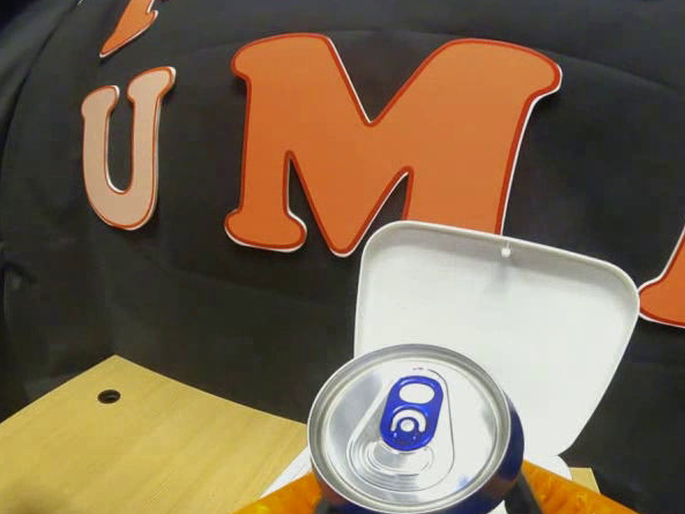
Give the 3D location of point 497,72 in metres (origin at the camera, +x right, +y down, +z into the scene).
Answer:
(0.129, -0.203, 0.285)

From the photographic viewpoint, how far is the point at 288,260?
17.62 inches

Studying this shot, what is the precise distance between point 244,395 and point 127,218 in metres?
0.402

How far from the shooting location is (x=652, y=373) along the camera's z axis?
1.074 feet

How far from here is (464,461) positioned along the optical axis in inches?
3.21

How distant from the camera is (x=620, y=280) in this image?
0.170 metres

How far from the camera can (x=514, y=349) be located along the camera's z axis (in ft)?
0.692

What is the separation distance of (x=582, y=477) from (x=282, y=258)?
0.628m

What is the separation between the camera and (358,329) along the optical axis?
265mm

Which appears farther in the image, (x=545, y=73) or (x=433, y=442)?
(x=545, y=73)

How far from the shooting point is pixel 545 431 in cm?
20.4

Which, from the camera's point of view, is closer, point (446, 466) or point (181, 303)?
point (446, 466)

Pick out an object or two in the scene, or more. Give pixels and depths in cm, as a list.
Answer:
- open lid (506, 310): 21.0 cm
- table (141, 460): 45.0 cm
- pop can (412, 439): 8.9 cm

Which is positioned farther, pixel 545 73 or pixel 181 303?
pixel 181 303

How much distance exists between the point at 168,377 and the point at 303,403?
1.153ft

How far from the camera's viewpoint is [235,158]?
16.37 inches

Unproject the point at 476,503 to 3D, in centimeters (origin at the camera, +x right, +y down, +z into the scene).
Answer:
(3.3, 7.6, 7.5)

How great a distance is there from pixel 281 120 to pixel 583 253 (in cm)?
35.4
